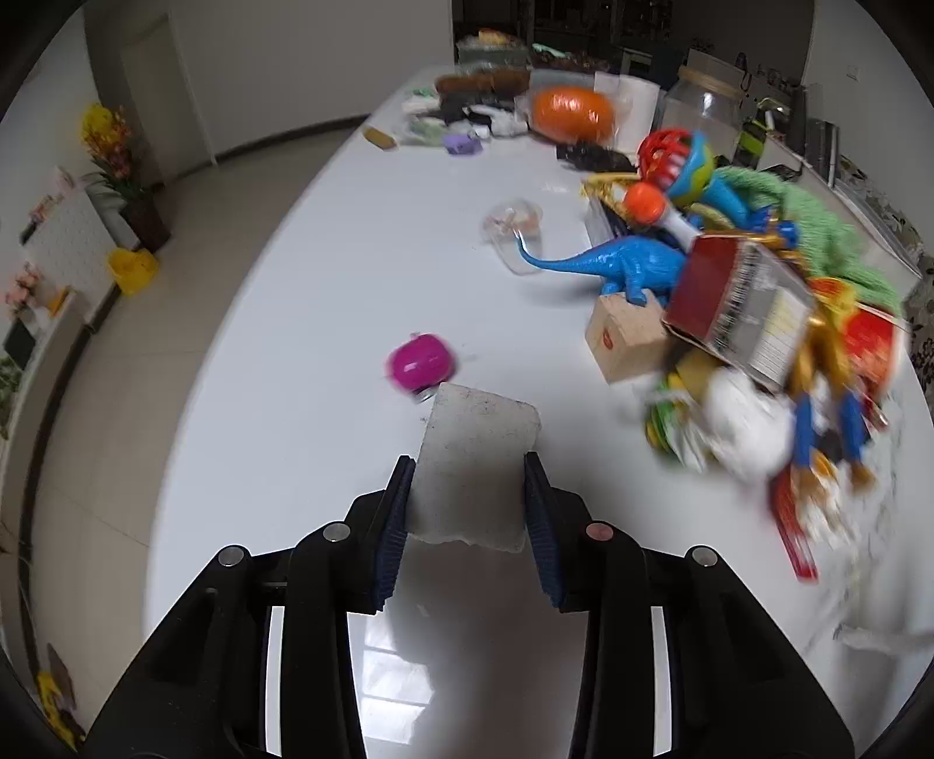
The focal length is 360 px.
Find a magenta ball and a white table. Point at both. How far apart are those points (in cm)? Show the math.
Magenta ball: at (422, 362), depth: about 17.8 cm
White table: at (327, 281), depth: about 24.0 cm
Difference across the image: about 10.1 cm
Depth difference = 24.0 - 17.8 = 6.2 cm
Distance = sqrt(difference across the image^2 + depth difference^2) = sqrt(10.1^2 + 6.2^2) = 11.9 cm
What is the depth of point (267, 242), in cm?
149.2
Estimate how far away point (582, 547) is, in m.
0.072
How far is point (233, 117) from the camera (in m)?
2.026
